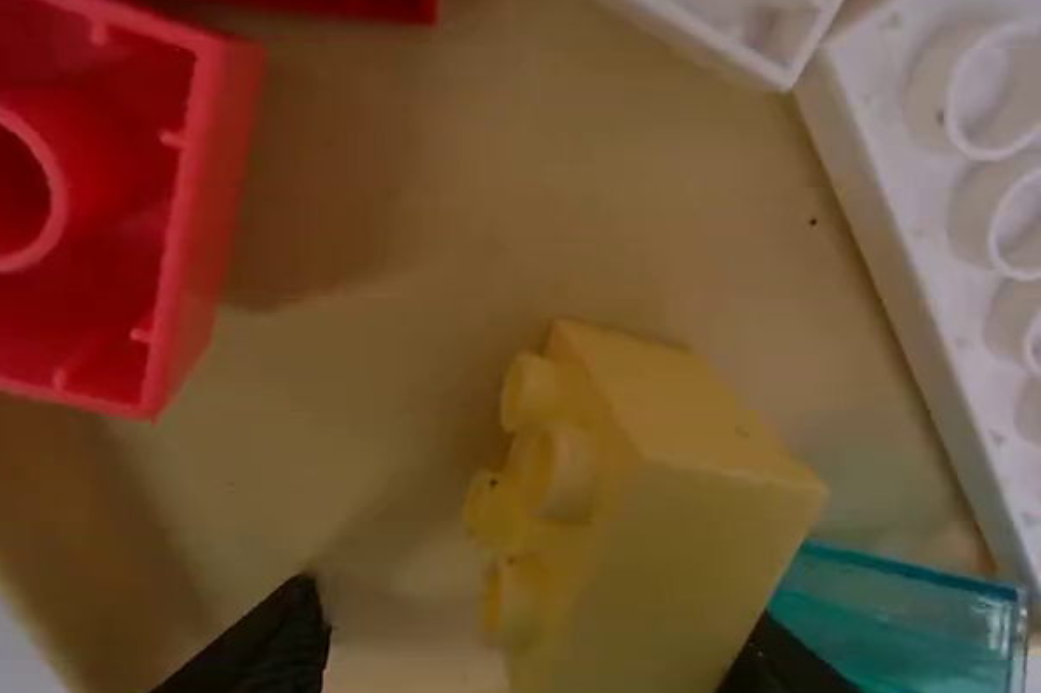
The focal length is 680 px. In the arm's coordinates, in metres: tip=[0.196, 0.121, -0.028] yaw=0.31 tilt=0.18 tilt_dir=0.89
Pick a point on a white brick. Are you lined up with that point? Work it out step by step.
White brick: pixel (954, 233)
Going straight down, the gripper lands at: (503, 606)
Error right in the image: about 0.047 m
Error up in the image: about 0.052 m
Image right, in the arm's axes = (cos(yaw), sin(yaw)) = (cos(0.31), sin(0.31)) = (0.952, 0.305)
Image up, in the arm's axes = (-sin(yaw), cos(yaw)) = (-0.305, 0.952)
Move = error right * image right + error up * image up = 0.047 * (0.952, 0.305) + 0.052 * (-0.305, 0.952) = (0.029, 0.064) m
New position = tip + move = (0.196, 0.121) + (0.029, 0.064) = (0.225, 0.185) m
Distance to move = sqrt(0.029^2 + 0.064^2) = 0.070 m
Lined up (within 0.02 m)? 0.070 >= 0.02, so no
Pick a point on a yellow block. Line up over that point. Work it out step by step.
Yellow block: pixel (659, 513)
Going straight down, the gripper lands at: (503, 606)
Error right in the image: about 0.009 m
Error up in the image: about 0.032 m
Image right, in the arm's axes = (cos(yaw), sin(yaw)) = (cos(0.31), sin(0.31)) = (0.952, 0.305)
Image up, in the arm's axes = (-sin(yaw), cos(yaw)) = (-0.305, 0.952)
Move = error right * image right + error up * image up = 0.009 * (0.952, 0.305) + 0.032 * (-0.305, 0.952) = (-0.001, 0.033) m
New position = tip + move = (0.196, 0.121) + (-0.001, 0.033) = (0.195, 0.154) m
Distance to move = sqrt((-0.001)^2 + 0.033^2) = 0.033 m
Lined up already (within 0.02 m)? 0.033 >= 0.02, so no
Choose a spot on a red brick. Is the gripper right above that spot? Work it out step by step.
Red brick: pixel (192, 198)
Going straight down, the gripper lands at: (503, 606)
Error right in the image: about -0.027 m
Error up in the image: about 0.059 m
Image right, in the arm's axes = (cos(yaw), sin(yaw)) = (cos(0.31), sin(0.31)) = (0.952, 0.305)
Image up, in the arm's axes = (-sin(yaw), cos(yaw)) = (-0.305, 0.952)
Move = error right * image right + error up * image up = -0.027 * (0.952, 0.305) + 0.059 * (-0.305, 0.952) = (-0.044, 0.048) m
New position = tip + move = (0.196, 0.121) + (-0.044, 0.048) = (0.152, 0.169) m
Distance to move = sqrt((-0.044)^2 + 0.048^2) = 0.065 m
Lined up (within 0.02 m)? 0.065 >= 0.02, so no
